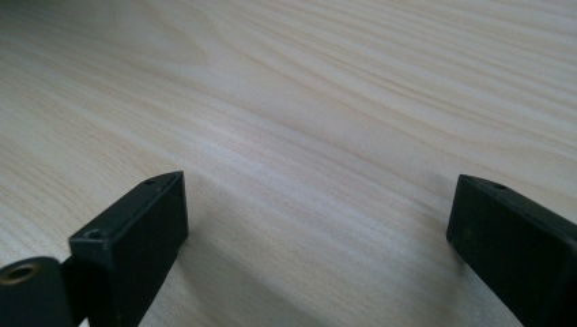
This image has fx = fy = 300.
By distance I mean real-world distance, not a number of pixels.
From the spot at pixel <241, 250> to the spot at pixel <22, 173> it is 91 mm.
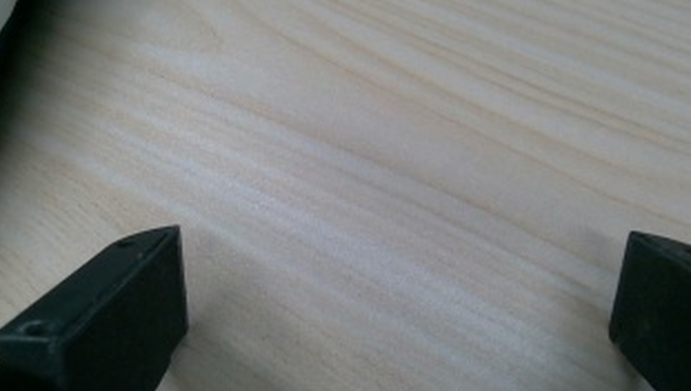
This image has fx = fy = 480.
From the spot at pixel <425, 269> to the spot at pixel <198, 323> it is 51 mm.
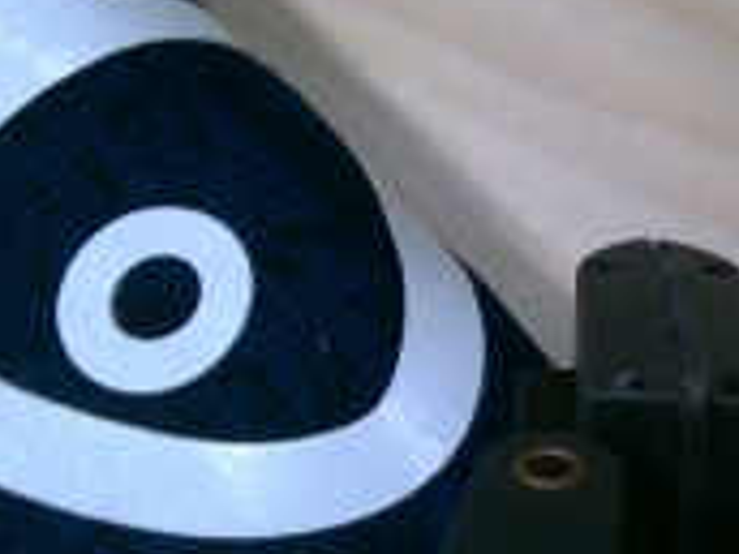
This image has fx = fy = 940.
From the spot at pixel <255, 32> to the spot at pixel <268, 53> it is 6 mm.
